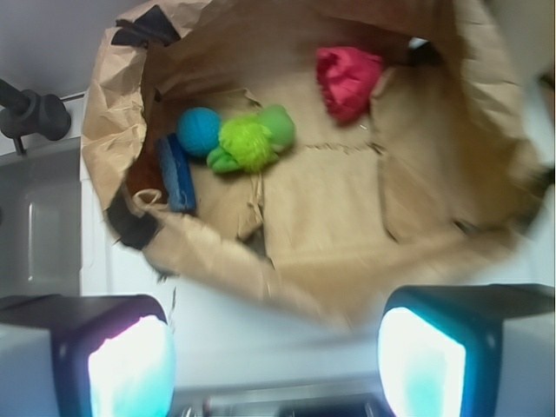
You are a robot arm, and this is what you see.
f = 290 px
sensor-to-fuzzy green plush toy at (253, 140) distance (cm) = 22.2
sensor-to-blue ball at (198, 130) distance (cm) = 22.6
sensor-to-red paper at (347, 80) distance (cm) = 21.6
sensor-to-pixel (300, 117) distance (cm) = 25.7
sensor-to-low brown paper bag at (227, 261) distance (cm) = 12.1
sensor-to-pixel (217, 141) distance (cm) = 23.2
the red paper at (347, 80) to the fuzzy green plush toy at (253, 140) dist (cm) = 8.6
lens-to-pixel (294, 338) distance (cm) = 22.8
